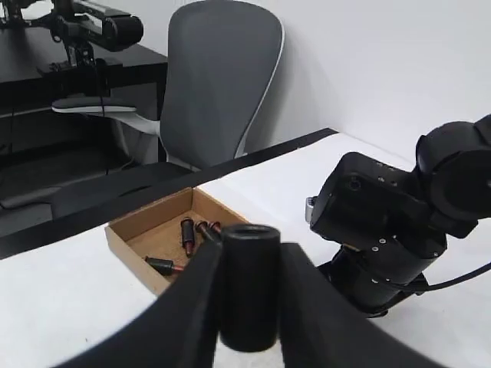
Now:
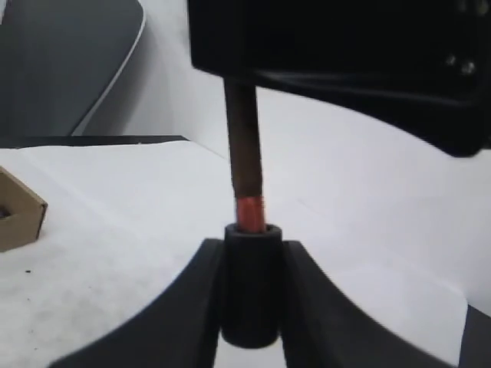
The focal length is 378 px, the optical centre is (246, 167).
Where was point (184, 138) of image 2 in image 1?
[332, 130]
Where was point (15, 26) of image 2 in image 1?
[179, 55]
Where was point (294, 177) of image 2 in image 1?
hidden
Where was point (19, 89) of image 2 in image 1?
[192, 107]
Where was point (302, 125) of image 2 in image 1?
[453, 109]
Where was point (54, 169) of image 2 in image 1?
[247, 191]
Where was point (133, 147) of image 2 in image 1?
[293, 153]
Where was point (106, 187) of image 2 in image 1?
[285, 201]
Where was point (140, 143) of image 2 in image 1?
[298, 148]
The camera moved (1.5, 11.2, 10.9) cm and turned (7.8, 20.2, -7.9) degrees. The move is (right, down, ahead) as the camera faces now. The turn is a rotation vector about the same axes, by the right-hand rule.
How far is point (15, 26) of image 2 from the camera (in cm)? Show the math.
Match in image 1: (179, 55)
Lens distortion: small
Without the rotation = (179, 55) rotated by (-7.8, -20.2, 7.9) degrees = (46, 80)
Parallax in y = 80 - 26 = 54 px
Pixels from centre = 80 - 167 = -87 px
Depth = (focal length * move down - pixels from centre * move ahead) / parallax = (378 * 11.2 - (-87) * 10.9) / 54 = (4233.6 - (-948.3)) / 54 = 5181.9 / 54 = 96.0 cm
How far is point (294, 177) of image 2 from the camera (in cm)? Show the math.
Match in image 1: hidden, so can't triangulate
Depth ~ 73.0 cm
